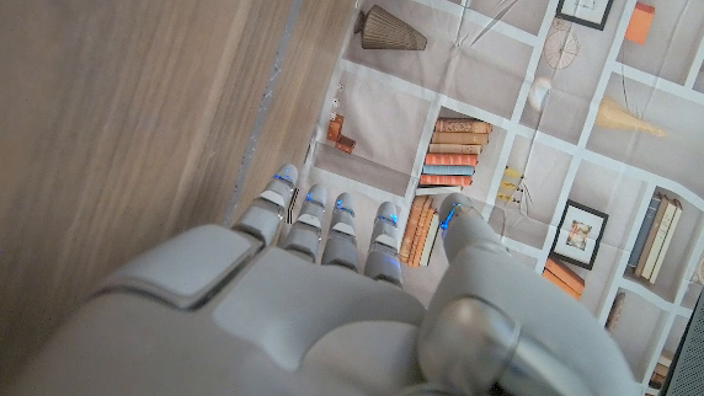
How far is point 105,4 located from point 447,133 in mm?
507

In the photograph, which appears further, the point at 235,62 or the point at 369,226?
the point at 369,226

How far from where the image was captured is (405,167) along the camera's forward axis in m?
0.528

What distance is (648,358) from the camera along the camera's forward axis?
56.7 cm

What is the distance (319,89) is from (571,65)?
18.88 inches

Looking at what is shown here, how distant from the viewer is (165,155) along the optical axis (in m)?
0.149

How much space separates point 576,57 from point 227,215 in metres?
0.654

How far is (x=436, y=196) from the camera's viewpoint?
0.532 metres

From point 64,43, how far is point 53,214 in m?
0.055

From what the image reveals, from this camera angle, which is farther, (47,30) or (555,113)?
(555,113)

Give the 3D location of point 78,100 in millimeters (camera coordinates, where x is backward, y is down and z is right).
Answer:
(-98, -31, -95)

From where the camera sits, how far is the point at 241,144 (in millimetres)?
234

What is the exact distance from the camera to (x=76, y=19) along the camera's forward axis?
0.295 feet

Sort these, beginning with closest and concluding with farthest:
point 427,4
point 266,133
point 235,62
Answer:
1. point 235,62
2. point 266,133
3. point 427,4

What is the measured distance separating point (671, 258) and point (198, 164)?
0.854m

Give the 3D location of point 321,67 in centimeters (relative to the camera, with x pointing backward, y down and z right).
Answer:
(-41.8, -18.3, -4.5)

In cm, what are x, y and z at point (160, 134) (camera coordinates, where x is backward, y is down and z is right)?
(-14.1, -3.0, -9.7)

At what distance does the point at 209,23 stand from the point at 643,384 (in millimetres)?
942

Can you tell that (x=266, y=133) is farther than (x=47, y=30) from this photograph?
Yes

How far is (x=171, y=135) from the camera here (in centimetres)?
14.9

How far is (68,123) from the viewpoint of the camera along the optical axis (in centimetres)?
9.7

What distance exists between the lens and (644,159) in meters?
0.529

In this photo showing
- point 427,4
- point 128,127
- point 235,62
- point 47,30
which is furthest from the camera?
point 427,4
